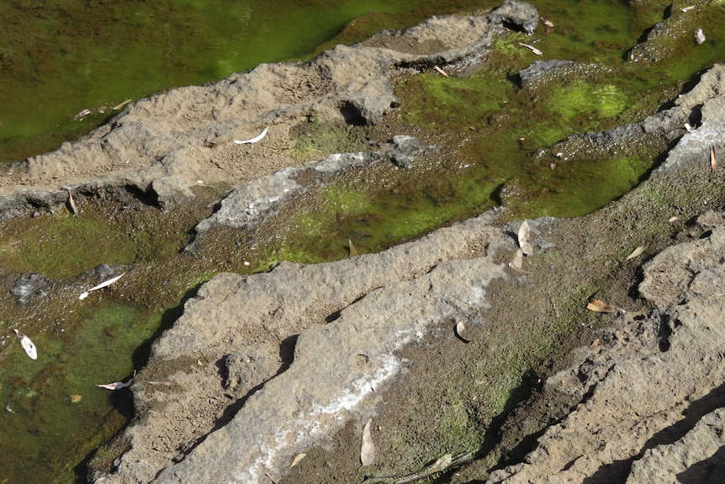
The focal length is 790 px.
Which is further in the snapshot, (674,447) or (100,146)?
(100,146)

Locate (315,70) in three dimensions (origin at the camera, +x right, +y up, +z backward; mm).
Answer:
(-270, 991, -4547)

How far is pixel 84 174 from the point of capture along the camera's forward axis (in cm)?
403

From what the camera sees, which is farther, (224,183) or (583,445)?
(224,183)

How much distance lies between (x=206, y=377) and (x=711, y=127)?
2.72 metres

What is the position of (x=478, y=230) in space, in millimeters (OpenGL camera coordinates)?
(510, 52, -3443)

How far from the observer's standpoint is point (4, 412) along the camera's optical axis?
3.12 meters

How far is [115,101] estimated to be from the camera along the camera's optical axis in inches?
185

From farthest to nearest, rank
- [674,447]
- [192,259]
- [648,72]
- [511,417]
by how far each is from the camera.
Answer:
[648,72]
[192,259]
[511,417]
[674,447]

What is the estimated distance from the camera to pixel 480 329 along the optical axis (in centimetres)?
305

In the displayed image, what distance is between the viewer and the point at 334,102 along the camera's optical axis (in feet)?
14.0

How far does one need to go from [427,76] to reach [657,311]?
221cm

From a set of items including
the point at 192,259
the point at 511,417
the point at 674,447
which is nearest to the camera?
the point at 674,447

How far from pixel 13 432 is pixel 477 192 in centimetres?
231

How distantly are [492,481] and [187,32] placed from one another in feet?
12.4

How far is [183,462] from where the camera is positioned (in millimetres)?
2672

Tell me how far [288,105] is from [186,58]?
106 cm

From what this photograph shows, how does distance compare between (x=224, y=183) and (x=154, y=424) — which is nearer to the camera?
(x=154, y=424)

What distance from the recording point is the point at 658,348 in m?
2.85

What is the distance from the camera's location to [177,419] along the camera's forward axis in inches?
114

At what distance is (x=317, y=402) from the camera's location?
281cm

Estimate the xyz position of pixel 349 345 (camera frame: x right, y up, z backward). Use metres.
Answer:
(-0.05, -0.39, -2.96)

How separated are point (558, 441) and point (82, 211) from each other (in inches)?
100
